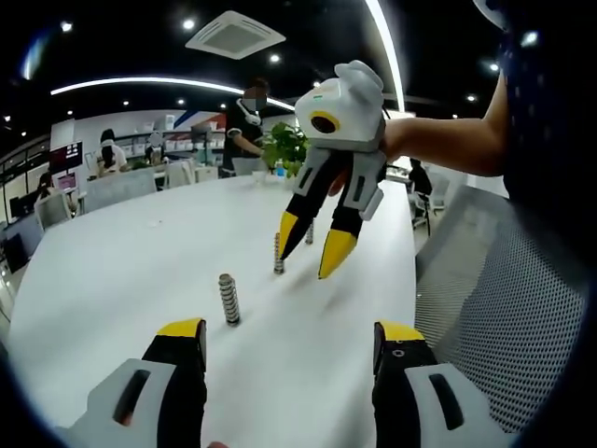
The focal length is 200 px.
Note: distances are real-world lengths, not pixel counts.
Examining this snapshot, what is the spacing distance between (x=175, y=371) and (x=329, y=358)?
0.458ft

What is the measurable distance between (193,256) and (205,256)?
2.3cm

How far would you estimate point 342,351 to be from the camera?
15.8cm

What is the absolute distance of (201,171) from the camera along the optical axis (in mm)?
2833

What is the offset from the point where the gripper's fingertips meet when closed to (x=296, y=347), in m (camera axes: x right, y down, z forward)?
(-0.003, 0.050, 0.046)

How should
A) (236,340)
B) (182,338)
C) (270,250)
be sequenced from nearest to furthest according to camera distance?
(182,338)
(236,340)
(270,250)

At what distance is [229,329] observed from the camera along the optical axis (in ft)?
0.58

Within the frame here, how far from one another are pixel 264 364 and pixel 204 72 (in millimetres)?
4520

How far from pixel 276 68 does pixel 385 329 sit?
4.41 meters

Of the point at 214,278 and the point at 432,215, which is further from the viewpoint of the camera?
the point at 432,215

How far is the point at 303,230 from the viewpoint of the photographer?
20.8 centimetres

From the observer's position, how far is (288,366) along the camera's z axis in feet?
0.47

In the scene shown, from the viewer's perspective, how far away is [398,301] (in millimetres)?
220

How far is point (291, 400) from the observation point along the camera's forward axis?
4.33 inches

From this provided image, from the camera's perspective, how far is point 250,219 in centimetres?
49.4

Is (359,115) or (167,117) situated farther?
(167,117)

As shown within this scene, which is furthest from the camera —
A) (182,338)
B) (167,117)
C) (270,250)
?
(167,117)

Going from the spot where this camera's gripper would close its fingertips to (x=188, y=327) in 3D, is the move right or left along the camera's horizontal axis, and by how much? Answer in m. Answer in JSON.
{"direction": "left", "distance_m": 0.062}

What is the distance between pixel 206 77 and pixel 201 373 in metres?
4.64

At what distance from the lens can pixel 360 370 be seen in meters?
0.14

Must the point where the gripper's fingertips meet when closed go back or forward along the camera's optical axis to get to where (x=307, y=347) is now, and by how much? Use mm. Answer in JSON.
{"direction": "forward", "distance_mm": 47}

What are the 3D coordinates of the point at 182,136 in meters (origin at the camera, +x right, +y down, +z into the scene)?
(-2.685, -2.236, 3.738)

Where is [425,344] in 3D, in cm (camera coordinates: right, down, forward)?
(6.4, 5.6, 6.9)

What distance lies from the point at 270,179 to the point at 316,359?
1.18 m

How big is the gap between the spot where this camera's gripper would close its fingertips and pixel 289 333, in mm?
77

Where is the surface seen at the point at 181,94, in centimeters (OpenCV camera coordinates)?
(-275.7, -329.0, 332.0)
